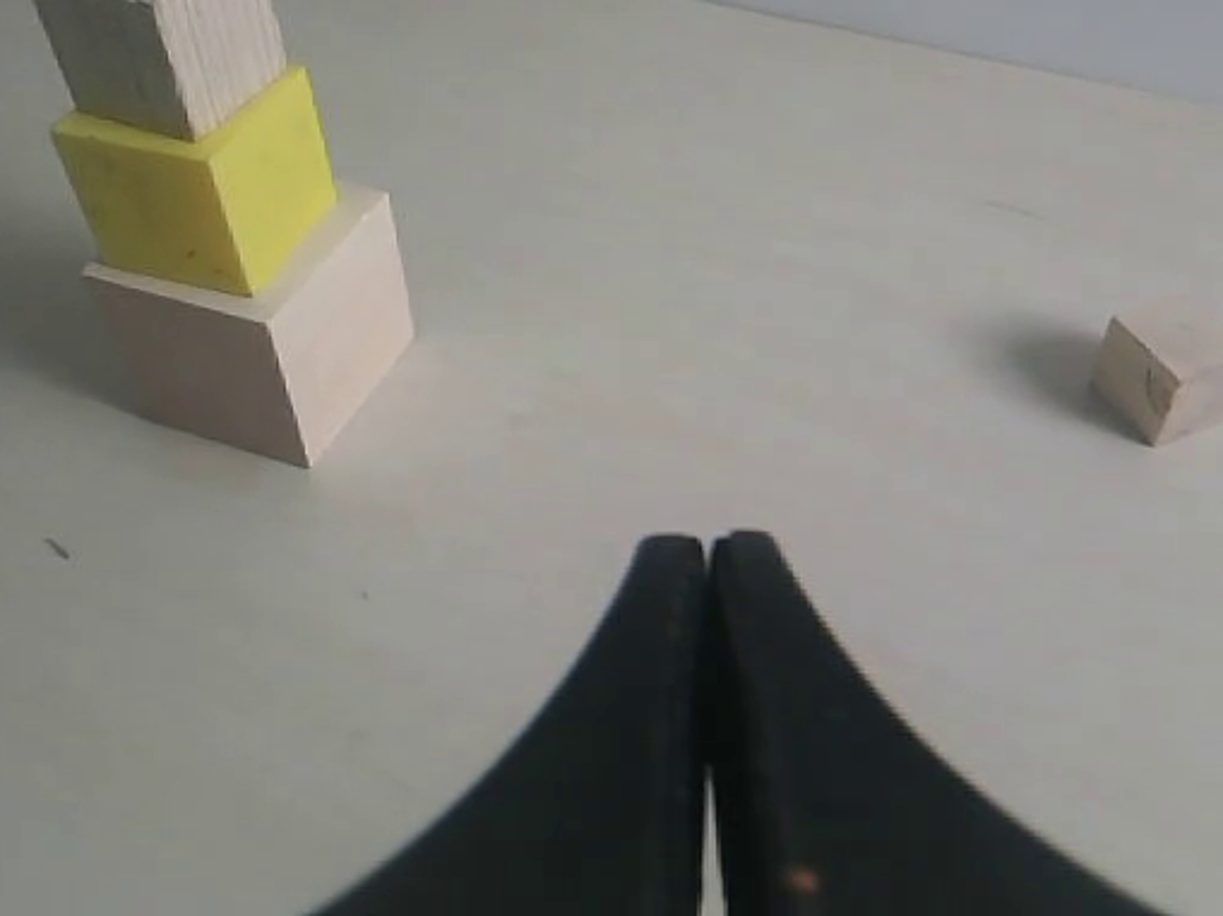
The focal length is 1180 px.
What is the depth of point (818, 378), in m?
0.508
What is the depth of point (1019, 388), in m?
0.505
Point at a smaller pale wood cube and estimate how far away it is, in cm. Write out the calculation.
Pixel: (1168, 369)
Edges: (1117, 314), (1222, 420)
Size in the image = sqrt((1222 - 1117)**2 + (420 - 314)**2) = 149 px
Physical size ~ 6.2 cm
Depth = focal length * physical size / size in the image = 1180 * 6.2 / 149 = 49.1 cm
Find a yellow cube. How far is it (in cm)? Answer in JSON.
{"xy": [212, 212], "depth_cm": 39.6}
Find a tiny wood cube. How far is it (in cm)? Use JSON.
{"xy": [154, 8], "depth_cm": 35.5}
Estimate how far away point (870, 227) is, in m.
0.585
